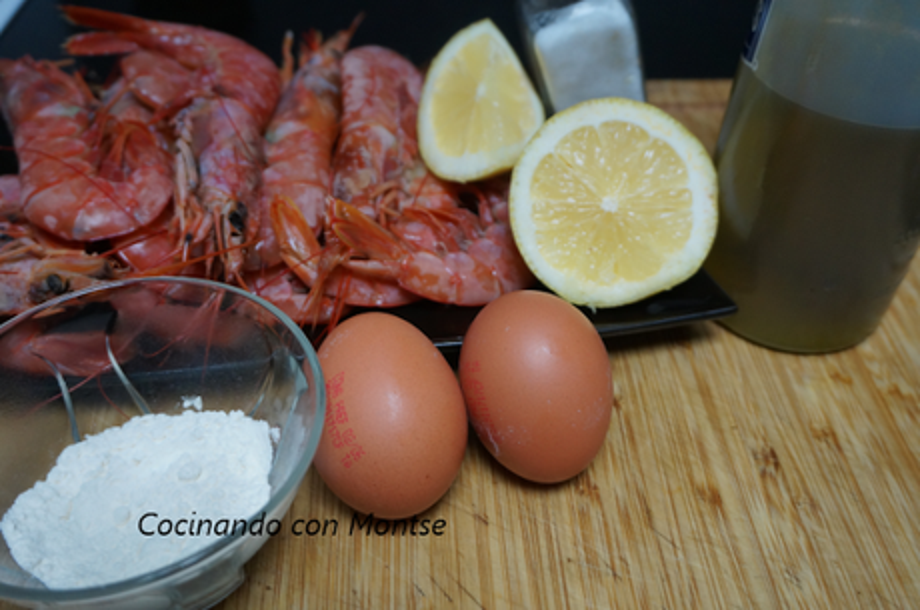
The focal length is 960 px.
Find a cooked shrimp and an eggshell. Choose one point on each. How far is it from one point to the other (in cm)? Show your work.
Cooked shrimp: pixel (303, 141), depth ≈ 36.1 cm
Eggshell: pixel (389, 417), depth ≈ 25.0 cm
Gap in the image plane ≈ 10.0 cm
Depth gap = 36.1 - 25.0 = 11.1 cm
Straight-line distance = √(gap in the image plane² + depth gap²) = √(10.0² + 11.1²) = 14.9 cm
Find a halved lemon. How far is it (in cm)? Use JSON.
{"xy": [613, 203], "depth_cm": 30.4}
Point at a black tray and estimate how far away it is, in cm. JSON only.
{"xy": [607, 323], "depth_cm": 30.5}
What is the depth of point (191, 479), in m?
0.245
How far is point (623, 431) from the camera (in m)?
0.295
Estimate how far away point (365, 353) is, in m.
0.259
